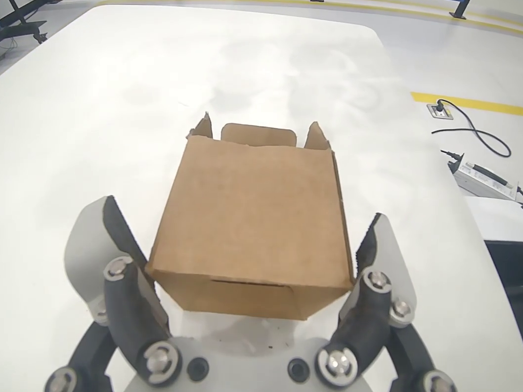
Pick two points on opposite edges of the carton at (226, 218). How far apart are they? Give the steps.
Real size: about 8.2 cm
Endpoints: (162, 216), (345, 222)
Apparent size = sqrt((345 - 162)^2 + (222 - 216)^2) = 183 px
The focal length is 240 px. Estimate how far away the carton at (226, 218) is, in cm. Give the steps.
Depth = focal length * real size / apparent size = 240 * 8.2 / 183 = 10.8 cm
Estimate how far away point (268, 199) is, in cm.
11.0
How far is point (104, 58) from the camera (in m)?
0.347
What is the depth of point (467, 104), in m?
1.350
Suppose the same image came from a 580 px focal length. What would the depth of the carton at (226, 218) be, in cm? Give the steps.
Depth = focal length * real size / apparent size = 580 * 8.2 / 183 = 26.0 cm
